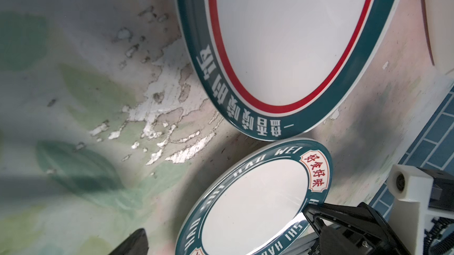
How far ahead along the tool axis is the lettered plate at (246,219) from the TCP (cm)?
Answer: That'd be 6.8 centimeters.
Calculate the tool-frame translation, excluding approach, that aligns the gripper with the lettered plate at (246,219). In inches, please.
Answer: The gripper should go 0.6 inches to the right and 2.9 inches down.
